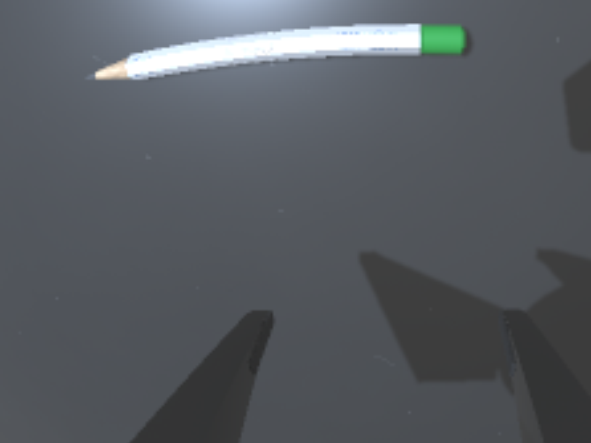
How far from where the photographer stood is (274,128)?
0.503 ft

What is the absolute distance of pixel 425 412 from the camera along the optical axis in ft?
0.679

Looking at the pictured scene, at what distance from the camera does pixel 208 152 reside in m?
0.163

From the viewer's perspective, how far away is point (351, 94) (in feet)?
0.466

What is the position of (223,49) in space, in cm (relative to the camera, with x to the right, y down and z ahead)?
(-2.5, -5.4, 13.5)

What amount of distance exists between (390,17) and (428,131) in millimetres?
40

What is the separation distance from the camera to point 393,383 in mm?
200

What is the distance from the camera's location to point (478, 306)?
0.170 metres

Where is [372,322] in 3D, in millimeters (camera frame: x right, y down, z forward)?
(32, 43, 184)

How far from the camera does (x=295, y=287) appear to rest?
0.602ft

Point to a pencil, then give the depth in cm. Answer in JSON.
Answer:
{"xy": [290, 46], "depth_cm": 13.1}

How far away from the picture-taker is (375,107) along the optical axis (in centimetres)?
14.2
